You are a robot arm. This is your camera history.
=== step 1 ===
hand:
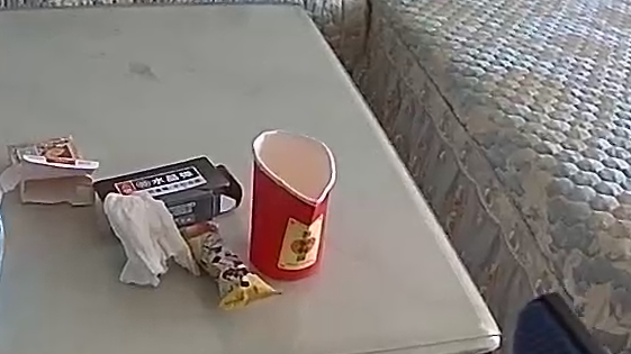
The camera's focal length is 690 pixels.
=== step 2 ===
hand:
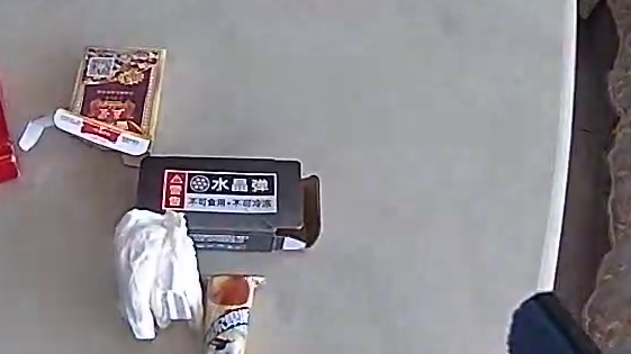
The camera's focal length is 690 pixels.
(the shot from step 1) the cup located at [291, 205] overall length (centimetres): 10.6
